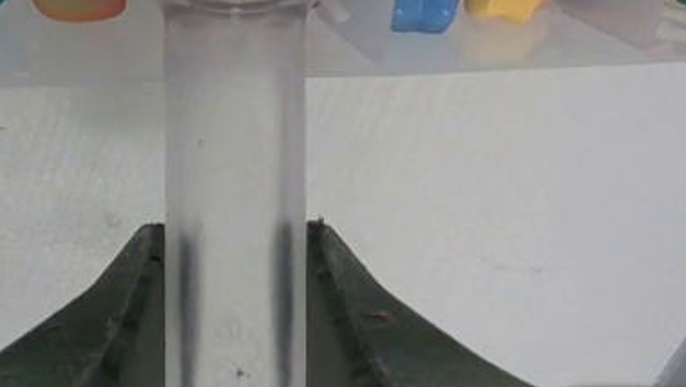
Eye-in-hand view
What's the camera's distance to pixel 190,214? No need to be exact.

130 millimetres

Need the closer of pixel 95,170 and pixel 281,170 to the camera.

pixel 281,170

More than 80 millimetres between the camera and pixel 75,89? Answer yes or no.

yes

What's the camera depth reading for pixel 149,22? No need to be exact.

190 millimetres

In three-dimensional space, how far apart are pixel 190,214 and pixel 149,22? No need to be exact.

79 millimetres

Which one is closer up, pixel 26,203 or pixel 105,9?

pixel 105,9

